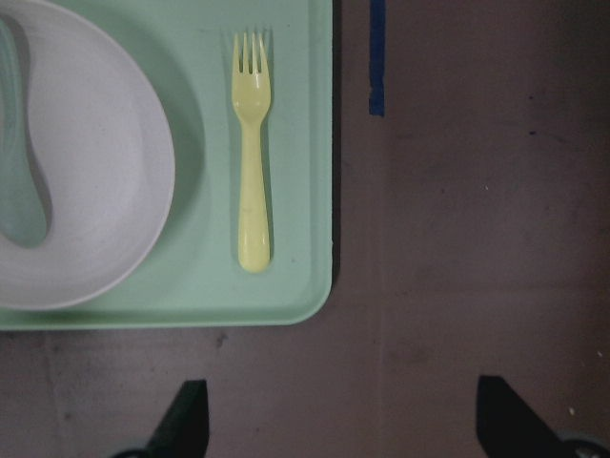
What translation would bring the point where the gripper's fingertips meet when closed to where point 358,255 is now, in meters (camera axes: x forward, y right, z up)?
(0.162, 0.026, 0.040)

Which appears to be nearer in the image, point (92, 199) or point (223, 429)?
point (92, 199)

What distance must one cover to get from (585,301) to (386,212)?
0.171 metres

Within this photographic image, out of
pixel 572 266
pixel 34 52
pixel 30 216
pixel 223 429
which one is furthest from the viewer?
pixel 223 429

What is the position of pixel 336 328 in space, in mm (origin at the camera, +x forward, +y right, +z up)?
(335, 23, -74)

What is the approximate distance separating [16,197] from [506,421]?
0.319 m

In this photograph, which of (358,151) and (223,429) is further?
(223,429)

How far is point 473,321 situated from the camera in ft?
1.104

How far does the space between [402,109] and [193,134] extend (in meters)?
0.143

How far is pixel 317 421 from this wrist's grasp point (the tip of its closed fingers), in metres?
0.213

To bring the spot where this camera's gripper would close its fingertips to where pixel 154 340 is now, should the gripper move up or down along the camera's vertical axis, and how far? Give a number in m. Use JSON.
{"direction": "down", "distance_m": 0.025}

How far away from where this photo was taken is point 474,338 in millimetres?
340

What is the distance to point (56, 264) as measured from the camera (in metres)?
0.315

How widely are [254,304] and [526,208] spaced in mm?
210

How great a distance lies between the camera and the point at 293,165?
12.04 inches

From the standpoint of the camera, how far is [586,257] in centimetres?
32.8

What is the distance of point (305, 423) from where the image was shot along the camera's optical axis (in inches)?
13.86

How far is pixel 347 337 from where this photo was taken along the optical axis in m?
0.337

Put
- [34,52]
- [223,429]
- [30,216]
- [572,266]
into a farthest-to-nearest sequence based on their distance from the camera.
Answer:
[223,429] → [572,266] → [30,216] → [34,52]

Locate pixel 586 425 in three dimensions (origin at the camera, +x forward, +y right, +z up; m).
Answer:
(0.360, 0.230, -0.159)

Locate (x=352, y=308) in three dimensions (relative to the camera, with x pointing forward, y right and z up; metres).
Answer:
(0.331, 0.034, -0.058)

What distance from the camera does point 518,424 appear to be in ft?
0.383

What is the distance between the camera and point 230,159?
0.997 ft

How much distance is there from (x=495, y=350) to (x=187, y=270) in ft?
0.795

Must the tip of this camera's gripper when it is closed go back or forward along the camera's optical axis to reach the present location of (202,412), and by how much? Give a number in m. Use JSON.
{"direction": "back", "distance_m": 0.020}

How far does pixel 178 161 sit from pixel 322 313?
15.1 centimetres
